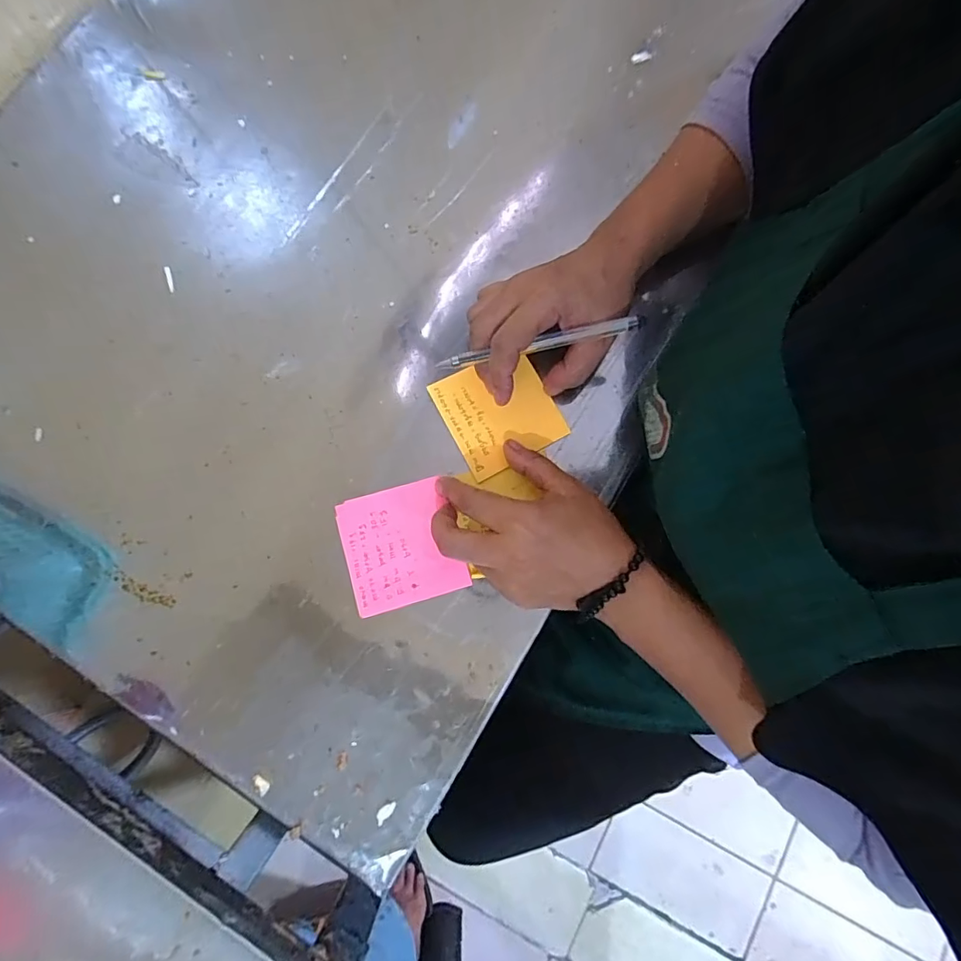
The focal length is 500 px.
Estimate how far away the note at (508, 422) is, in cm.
35.1
